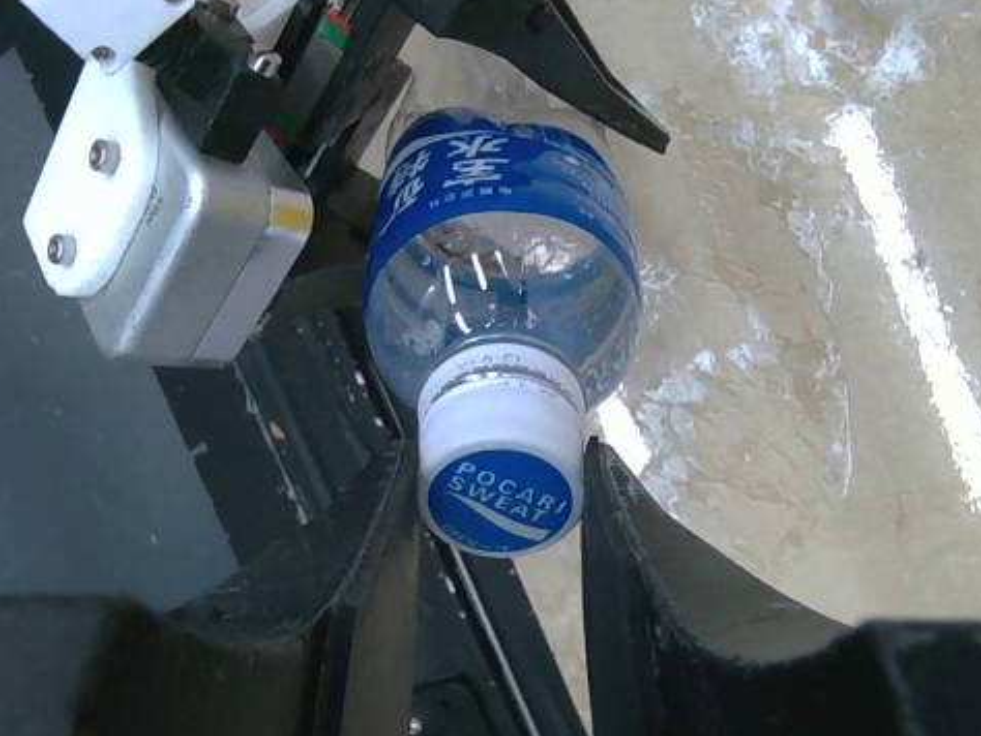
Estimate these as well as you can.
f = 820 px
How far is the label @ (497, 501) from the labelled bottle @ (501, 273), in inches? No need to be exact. It's about 2in.
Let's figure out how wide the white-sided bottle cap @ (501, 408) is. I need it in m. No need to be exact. It measures about 0.03m.
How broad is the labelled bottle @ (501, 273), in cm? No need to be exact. Maybe 6cm.
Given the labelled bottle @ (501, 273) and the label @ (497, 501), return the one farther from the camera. The labelled bottle lies farther out.
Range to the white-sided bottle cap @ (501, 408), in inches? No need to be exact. I'd estimate 5in.
